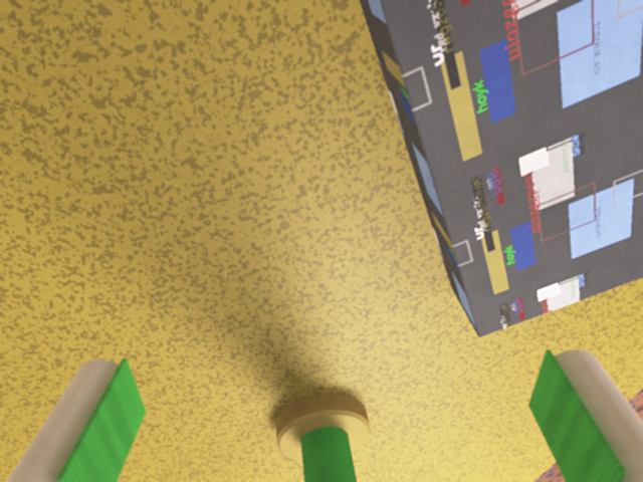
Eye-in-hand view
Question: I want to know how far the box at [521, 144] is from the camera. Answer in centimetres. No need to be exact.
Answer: 21 cm

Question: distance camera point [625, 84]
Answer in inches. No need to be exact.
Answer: 8 in

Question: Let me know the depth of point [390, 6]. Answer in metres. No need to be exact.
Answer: 0.16 m

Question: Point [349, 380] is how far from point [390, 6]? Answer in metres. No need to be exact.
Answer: 0.31 m

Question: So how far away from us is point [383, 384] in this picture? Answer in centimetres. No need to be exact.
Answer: 40 cm

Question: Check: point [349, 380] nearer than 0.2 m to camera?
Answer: no

